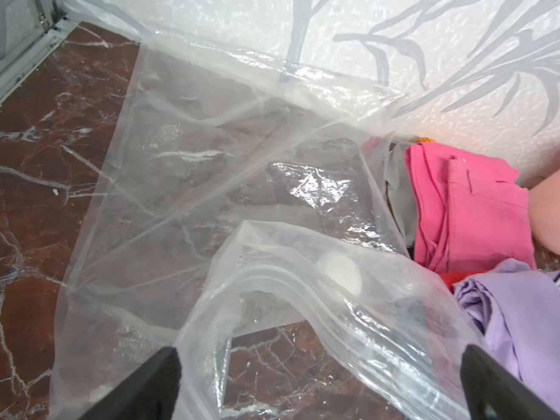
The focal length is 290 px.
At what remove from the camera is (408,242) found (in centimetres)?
45.9

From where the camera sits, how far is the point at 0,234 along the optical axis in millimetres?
328

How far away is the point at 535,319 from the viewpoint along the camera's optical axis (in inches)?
12.23

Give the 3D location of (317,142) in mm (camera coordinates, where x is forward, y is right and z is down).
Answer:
(533, 74, -120)

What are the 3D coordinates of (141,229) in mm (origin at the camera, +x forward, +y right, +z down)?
(368, -161, 20)

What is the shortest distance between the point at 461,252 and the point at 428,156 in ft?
0.532

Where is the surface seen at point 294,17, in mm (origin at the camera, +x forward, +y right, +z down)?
(474, 26, -305)

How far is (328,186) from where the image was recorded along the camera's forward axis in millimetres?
488

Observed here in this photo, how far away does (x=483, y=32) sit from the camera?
17.30 inches

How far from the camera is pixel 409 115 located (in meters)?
0.590

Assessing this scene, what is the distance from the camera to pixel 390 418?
34.2cm

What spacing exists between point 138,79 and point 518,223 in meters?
0.668

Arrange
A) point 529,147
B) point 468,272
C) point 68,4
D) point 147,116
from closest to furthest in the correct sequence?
point 468,272
point 147,116
point 68,4
point 529,147

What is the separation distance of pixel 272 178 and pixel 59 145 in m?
0.268

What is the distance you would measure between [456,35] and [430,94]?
11.2 cm

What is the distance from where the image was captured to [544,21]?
41.1cm

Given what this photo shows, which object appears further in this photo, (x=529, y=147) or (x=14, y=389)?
(x=529, y=147)

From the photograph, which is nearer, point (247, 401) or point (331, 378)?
point (247, 401)

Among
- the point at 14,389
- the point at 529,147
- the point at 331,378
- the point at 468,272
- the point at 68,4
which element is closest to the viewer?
the point at 14,389

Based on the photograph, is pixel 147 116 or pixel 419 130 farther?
pixel 419 130

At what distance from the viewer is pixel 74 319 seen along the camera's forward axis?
311 millimetres

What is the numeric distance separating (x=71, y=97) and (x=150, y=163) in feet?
0.449

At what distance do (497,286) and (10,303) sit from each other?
0.507 m
